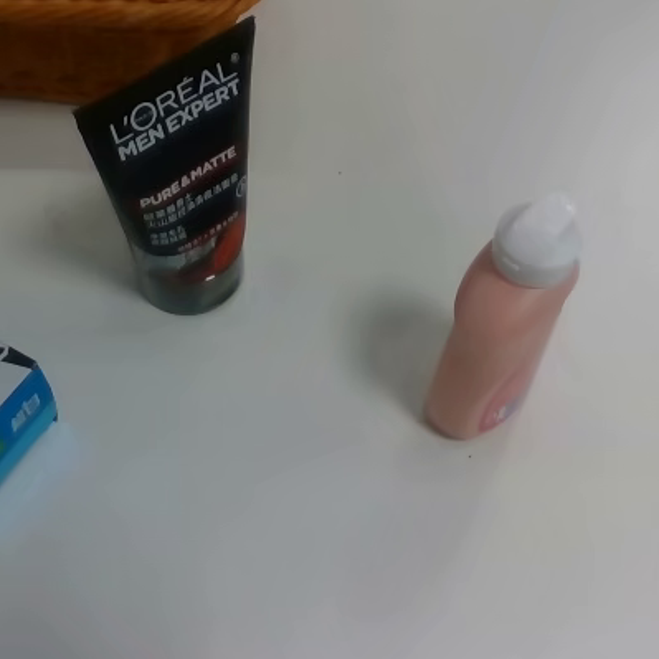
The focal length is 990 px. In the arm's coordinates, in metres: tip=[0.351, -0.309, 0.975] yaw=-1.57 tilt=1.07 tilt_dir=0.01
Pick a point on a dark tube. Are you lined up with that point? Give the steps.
Dark tube: at (184, 172)
Going straight down, the gripper lands: below the image
Gap right in the image ~ -0.034 m
Gap up in the image ~ 0.218 m
Image right, in the arm's axes = (cos(yaw), sin(yaw)) = (cos(-1.57), sin(-1.57)) = (0.001, -1.000)
Image up, in the arm's axes = (-sin(yaw), cos(yaw)) = (1.000, 0.001)
Move = gap right * image right + gap up * image up = -0.034 * (0.001, -1.000) + 0.218 * (1.000, 0.001) = (0.218, 0.034) m
Goal = tip + move = (0.351, -0.309) + (0.218, 0.034) = (0.569, -0.275) m
Distance to move = sqrt(0.218**2 + 0.034**2) = 0.221 m
Lined up (within 0.02 m)? 0.221 >= 0.02, so no
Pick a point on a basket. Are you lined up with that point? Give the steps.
Basket: at (9, 33)
Going straight down, the gripper lands: below the image
Gap right in the image ~ -0.118 m
Gap up in the image ~ 0.319 m
Image right, in the arm's axes = (cos(yaw), sin(yaw)) = (cos(-1.57), sin(-1.57)) = (0.001, -1.000)
Image up, in the arm's axes = (-sin(yaw), cos(yaw)) = (1.000, 0.001)
Move = gap right * image right + gap up * image up = -0.118 * (0.001, -1.000) + 0.319 * (1.000, 0.001) = (0.319, 0.118) m
Goal = tip + move = (0.351, -0.309) + (0.319, 0.118) = (0.670, -0.191) m
Distance to move = sqrt(0.319**2 + 0.118**2) = 0.340 m
Lined up (within 0.02 m)? 0.340 >= 0.02, so no
